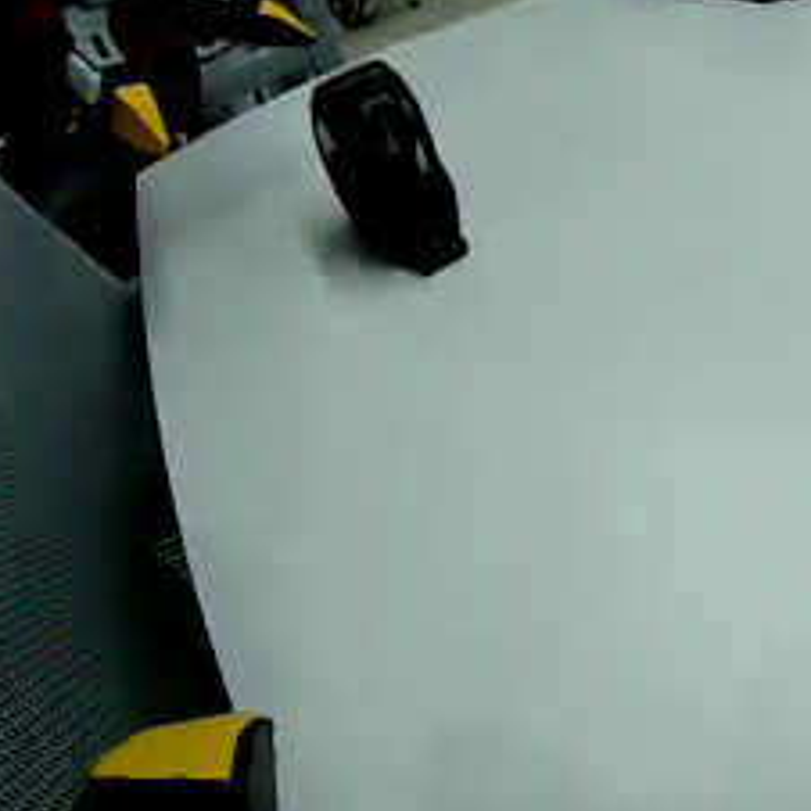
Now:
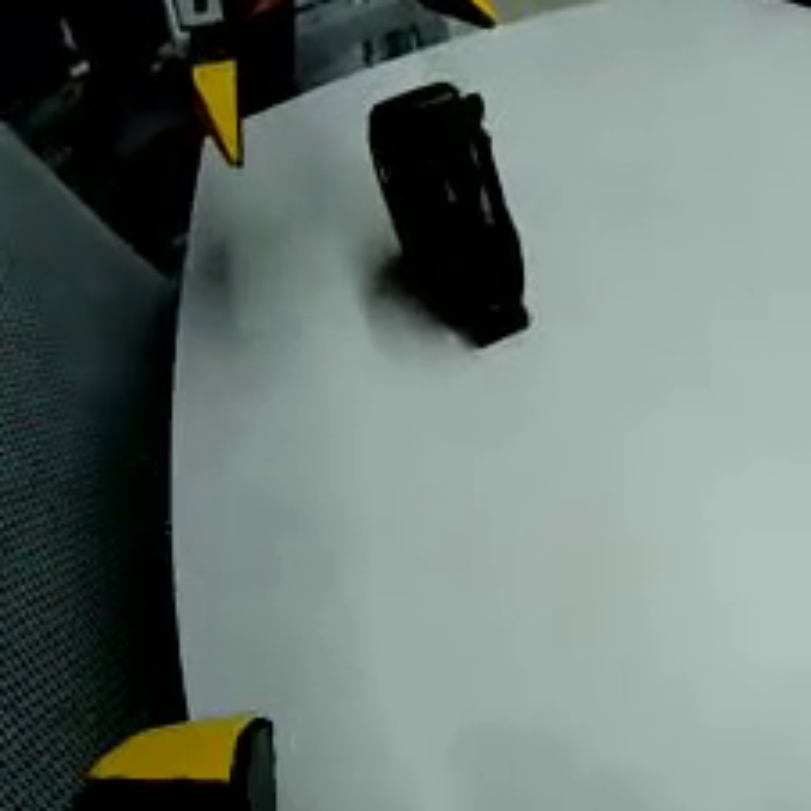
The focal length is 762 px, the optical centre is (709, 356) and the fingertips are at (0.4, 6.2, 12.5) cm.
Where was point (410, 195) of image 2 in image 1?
[352, 159]
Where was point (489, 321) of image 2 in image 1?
[432, 256]
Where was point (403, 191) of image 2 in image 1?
[345, 158]
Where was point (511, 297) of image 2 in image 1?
[449, 231]
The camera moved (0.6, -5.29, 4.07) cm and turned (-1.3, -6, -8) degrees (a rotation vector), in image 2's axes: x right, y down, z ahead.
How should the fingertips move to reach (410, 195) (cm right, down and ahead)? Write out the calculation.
Same point in image 1: (352, 159)
Lens distortion: too large to triangulate
Depth by eye ≈ 28.4 cm
Right of the camera ≈ -11.9 cm
Down from the camera ≈ -6.4 cm
From the fingertips = (right, down, depth) - fingertips = (-11.9, -6.4, 28.4) - (0.4, 6.2, 12.5) = (-12.3, -12.6, 15.9) cm
Would closing now pinch that exact spot? no
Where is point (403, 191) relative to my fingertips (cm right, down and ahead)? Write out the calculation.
Same point in image 1: (345, 158)
Lens distortion: too large to triangulate
Depth by eye ≈ 28.7 cm
Right of the camera ≈ -12.4 cm
Down from the camera ≈ -6.7 cm
From the fingertips = (right, down, depth) - fingertips = (-12.4, -6.7, 28.7) - (0.4, 6.2, 12.5) = (-12.8, -12.9, 16.2) cm
Would closing now pinch that exact spot? no
